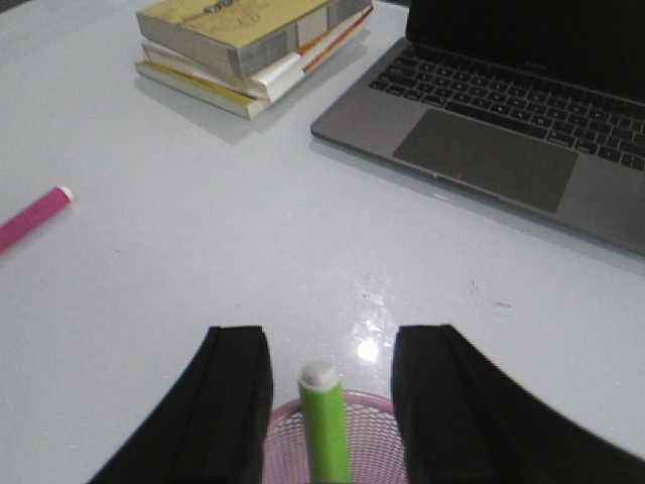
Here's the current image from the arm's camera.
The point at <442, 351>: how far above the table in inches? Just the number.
7.0
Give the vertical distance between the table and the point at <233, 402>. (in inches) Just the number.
7.3
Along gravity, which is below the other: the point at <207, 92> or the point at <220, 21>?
point at <207, 92>
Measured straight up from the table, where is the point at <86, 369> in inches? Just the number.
0.0
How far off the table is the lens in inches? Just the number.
10.6
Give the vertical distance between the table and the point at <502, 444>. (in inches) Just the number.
7.6
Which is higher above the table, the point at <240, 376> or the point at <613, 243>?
point at <240, 376>
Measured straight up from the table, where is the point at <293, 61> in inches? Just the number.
1.6
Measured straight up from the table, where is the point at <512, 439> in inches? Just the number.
7.6
